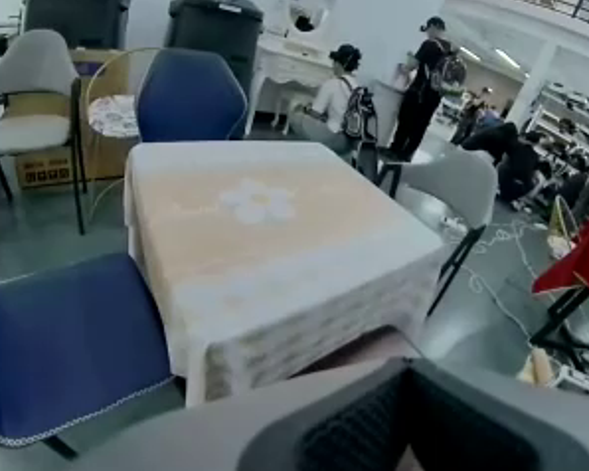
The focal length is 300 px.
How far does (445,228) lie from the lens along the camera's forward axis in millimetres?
2146

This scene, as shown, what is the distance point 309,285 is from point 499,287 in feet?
5.725

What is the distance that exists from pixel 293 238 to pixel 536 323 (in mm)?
1750

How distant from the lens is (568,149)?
10.311 ft

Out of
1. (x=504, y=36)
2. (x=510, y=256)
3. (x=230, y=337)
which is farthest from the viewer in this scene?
(x=504, y=36)

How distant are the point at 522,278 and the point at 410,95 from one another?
2.246 m

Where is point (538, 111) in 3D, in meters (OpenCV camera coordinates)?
(3.753, -2.029, 3.408)

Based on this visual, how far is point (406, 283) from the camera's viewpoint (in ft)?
2.282

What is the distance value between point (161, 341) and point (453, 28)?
6.456 m

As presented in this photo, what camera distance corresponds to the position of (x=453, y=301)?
1.493 m

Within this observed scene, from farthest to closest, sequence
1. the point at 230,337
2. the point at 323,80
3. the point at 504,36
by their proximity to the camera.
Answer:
the point at 504,36
the point at 323,80
the point at 230,337

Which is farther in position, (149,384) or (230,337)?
(149,384)

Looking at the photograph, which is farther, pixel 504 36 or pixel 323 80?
pixel 504 36

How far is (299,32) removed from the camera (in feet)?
8.271

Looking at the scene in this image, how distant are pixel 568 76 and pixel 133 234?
5.983m

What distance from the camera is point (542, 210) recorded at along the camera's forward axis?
10.330ft

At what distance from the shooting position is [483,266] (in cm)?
182.3

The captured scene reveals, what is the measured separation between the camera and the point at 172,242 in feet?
1.819

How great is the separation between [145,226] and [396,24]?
3.533 m

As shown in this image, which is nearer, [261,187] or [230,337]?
[230,337]

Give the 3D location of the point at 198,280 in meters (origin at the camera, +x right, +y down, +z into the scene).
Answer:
(-0.154, 0.070, 0.500)

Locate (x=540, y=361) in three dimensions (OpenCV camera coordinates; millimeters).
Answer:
(332, 194, 311)

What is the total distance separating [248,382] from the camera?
52.7cm
